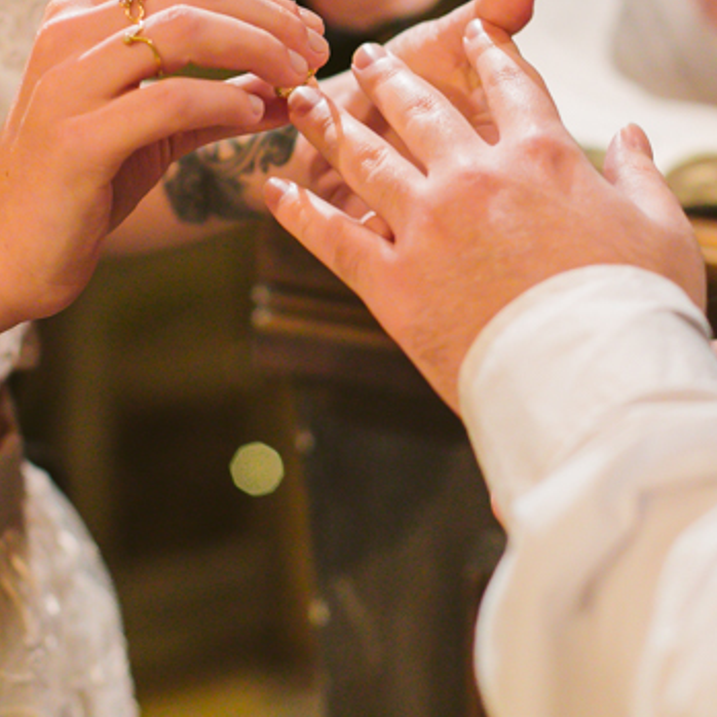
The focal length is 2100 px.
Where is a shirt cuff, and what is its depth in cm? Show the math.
Pixel: (580, 368)
Edge pixels: (467, 430), (691, 305)
Size in pixels = √((691 − 467)² + (430 − 305)²) = 257 px
Actual size ≈ 7.5 cm
Distance from the camera = focal length × actual size / size in pixels = 2100 × 7.5 / 257 = 61.3 cm
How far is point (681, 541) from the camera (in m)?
0.570
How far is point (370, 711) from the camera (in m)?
1.052
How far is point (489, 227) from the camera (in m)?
0.639
